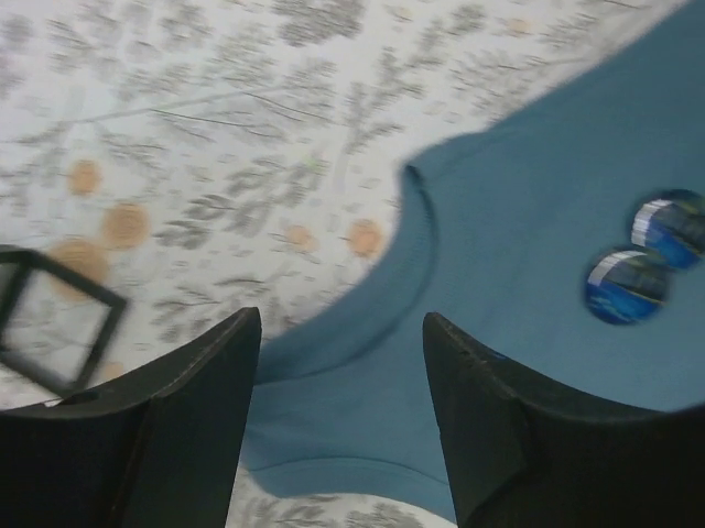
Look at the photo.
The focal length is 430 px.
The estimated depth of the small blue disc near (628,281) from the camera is 22.6 cm.
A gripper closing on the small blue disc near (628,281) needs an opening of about 4.2 cm.
